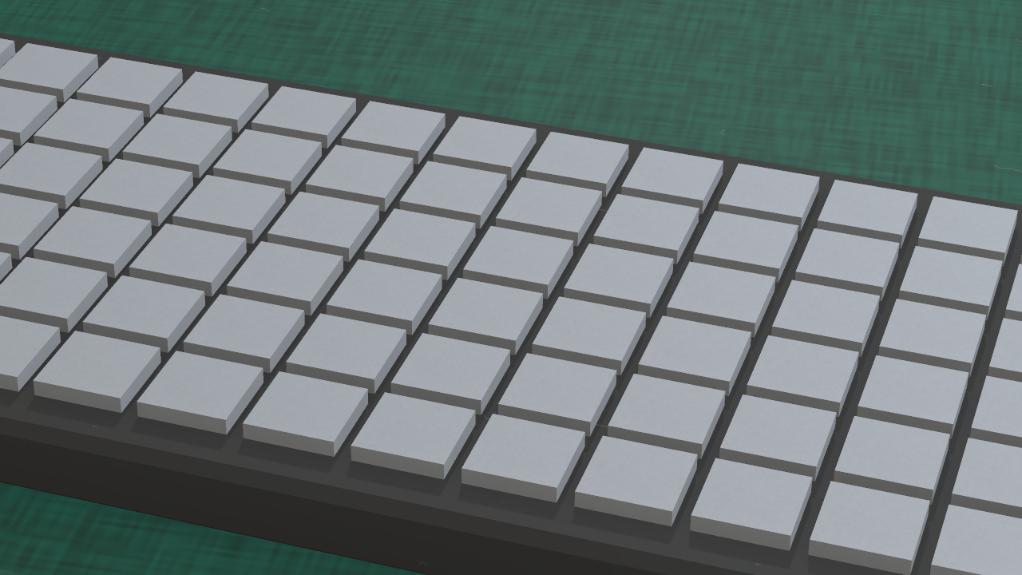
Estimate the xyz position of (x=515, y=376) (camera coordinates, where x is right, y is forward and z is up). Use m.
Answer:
(0.001, 0.436, -0.015)

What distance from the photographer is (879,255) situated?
18.55 inches

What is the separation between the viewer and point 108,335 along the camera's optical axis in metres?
0.448

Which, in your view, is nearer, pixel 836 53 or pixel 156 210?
pixel 156 210

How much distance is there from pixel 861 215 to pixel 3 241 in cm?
15.9

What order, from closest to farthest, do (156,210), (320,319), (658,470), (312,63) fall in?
(658,470)
(320,319)
(156,210)
(312,63)

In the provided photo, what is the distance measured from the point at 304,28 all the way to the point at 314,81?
25mm

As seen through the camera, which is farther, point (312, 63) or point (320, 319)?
point (312, 63)

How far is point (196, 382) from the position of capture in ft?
1.422

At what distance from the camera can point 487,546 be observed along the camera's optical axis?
16.08 inches

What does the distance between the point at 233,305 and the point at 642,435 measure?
79 mm

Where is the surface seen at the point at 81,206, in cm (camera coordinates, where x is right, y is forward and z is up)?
(-8.1, 48.5, 1.5)

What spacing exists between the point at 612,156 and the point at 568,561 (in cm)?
11.8

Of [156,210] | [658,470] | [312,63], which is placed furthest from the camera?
[312,63]

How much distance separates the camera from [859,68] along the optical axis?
570 mm

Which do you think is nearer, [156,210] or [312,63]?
[156,210]

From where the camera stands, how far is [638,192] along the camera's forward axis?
49.0 cm

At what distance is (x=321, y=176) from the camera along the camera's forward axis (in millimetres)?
492

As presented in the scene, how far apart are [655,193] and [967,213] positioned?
0.193 ft

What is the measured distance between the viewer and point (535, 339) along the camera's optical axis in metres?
0.446

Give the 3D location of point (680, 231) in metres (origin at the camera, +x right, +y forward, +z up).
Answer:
(0.031, 0.477, 0.010)

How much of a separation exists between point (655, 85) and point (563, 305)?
11.8 centimetres

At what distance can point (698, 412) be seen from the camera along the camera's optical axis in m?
0.428
